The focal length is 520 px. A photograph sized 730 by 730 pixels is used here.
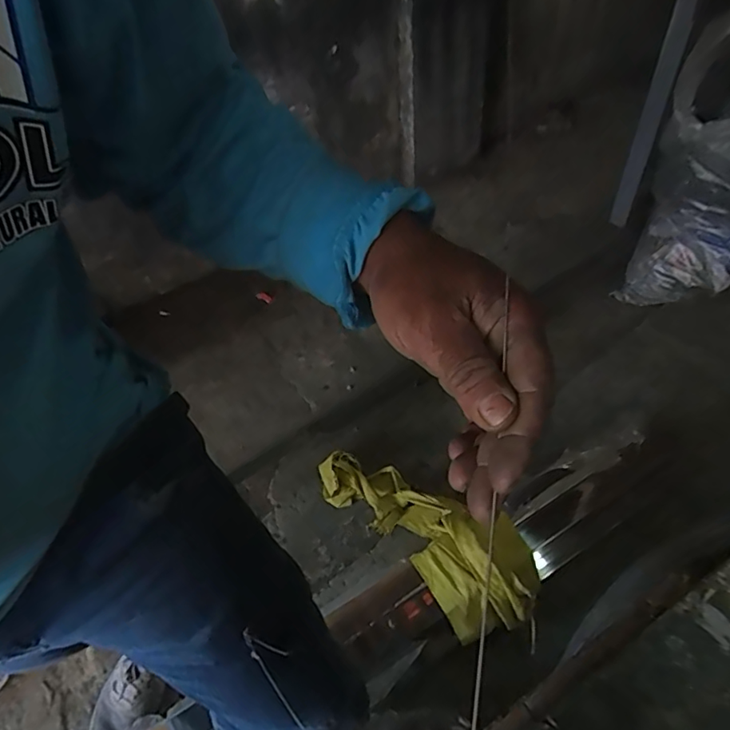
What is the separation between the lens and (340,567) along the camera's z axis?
1.05 metres

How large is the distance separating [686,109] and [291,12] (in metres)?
0.96

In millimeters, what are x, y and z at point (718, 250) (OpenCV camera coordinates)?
(804, -261, 1188)

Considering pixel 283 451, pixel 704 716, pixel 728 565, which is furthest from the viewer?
pixel 283 451

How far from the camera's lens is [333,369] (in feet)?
4.54

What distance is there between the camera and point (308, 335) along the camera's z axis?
4.882 ft

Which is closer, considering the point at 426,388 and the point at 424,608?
the point at 424,608

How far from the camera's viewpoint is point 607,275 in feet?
4.94

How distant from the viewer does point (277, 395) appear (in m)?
1.35

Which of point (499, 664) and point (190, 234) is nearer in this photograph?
point (190, 234)

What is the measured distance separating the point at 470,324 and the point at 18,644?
43.3 cm

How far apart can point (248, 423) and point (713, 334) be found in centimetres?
120.1

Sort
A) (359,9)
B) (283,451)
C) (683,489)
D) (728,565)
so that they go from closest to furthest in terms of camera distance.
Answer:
(728,565) < (683,489) < (283,451) < (359,9)

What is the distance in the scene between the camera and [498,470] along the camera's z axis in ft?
0.73

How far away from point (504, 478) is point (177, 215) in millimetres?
259

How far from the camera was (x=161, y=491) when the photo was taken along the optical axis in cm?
40.5

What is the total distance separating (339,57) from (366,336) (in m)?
0.79

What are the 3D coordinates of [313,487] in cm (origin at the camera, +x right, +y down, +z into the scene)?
(-11.5, 27.4, 116.6)

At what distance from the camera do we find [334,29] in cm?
140.0

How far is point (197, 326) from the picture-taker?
60.27 inches

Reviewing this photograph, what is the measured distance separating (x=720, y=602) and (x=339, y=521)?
0.90 metres

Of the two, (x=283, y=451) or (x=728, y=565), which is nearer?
(x=728, y=565)

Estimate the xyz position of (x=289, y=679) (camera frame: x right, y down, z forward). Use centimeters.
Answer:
(-6.6, 27.5, 45.6)
